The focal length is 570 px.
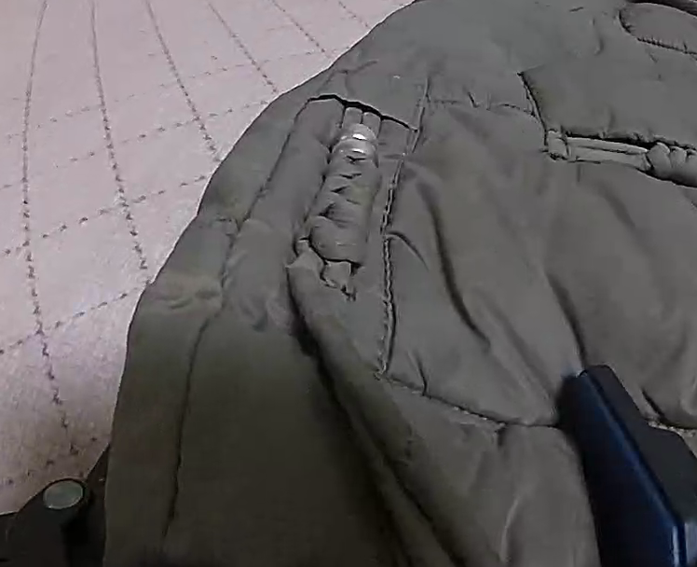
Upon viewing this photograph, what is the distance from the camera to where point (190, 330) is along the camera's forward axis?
99mm

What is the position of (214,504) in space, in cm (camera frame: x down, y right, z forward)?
(3.2, -2.0, 7.8)

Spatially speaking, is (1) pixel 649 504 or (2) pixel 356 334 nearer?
(1) pixel 649 504

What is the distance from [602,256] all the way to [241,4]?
0.847 feet

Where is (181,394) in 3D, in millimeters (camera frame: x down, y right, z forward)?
(18, -27, 90)

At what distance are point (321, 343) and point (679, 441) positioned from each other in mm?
62

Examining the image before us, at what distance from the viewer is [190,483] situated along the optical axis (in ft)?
0.26

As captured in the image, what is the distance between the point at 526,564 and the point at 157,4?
1.090 feet

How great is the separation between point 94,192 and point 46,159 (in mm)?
35

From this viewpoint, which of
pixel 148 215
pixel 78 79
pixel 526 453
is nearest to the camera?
pixel 526 453

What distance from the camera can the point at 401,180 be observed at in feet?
0.43

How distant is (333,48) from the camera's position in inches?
9.88

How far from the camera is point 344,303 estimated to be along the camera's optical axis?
0.11 metres

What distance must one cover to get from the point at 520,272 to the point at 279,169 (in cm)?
5.9

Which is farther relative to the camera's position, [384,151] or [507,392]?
[384,151]

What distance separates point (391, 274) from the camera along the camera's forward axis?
0.12 metres

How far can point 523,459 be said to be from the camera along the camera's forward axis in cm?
9.2

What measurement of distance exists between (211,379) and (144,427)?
1.4 cm

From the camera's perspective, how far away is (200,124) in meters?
0.20

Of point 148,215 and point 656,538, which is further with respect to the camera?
point 148,215

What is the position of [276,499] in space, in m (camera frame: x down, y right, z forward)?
(0.032, -0.011, 0.080)

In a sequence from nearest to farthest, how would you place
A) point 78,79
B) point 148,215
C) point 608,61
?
1. point 148,215
2. point 608,61
3. point 78,79

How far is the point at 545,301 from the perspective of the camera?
0.376ft
